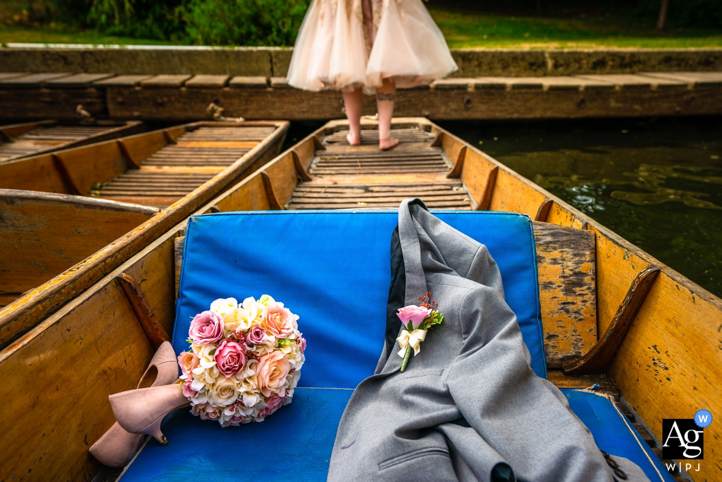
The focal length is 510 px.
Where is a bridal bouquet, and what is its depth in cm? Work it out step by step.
Location: (242, 360)
Edges: (201, 418), (282, 303)
Size in pixels = √((282 - 201)² + (418 - 303)²) = 141 px
Real size ≈ 23.8 cm
Distance from the camera = focal length × real size / size in pixels = 510 × 23.8 / 141 = 86.1 cm
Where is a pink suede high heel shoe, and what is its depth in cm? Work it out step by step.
Location: (119, 437)
Edges: (104, 465), (173, 348)
Size in pixels = √((173 - 104)² + (465 - 348)²) = 136 px
Real size ≈ 22.7 cm
Distance from the camera = focal length × real size / size in pixels = 510 × 22.7 / 136 = 85.1 cm
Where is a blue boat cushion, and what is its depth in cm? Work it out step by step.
Location: (337, 277)
Edges: (181, 274), (536, 283)
Size in pixels = √((536 - 181)² + (283 - 274)²) = 355 px
Real size ≈ 75.3 cm
Distance from the camera = focal length × real size / size in pixels = 510 × 75.3 / 355 = 108.2 cm
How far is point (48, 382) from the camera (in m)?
0.783
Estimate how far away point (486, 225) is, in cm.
109.5
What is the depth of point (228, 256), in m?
1.104
